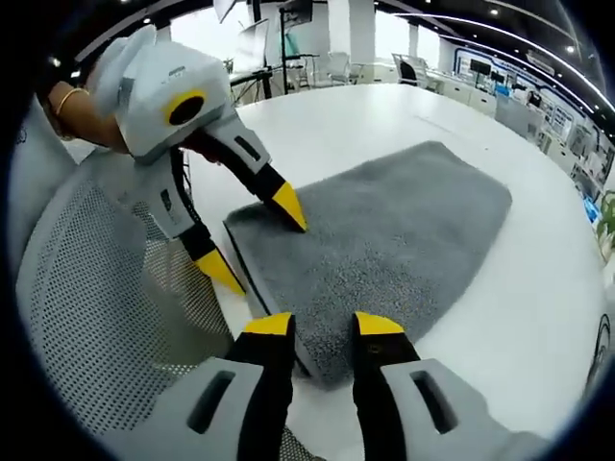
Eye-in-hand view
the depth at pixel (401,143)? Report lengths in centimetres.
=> About 34 cm.
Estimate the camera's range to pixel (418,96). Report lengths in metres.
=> About 0.68 m.
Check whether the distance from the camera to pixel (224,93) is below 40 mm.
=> Nope.
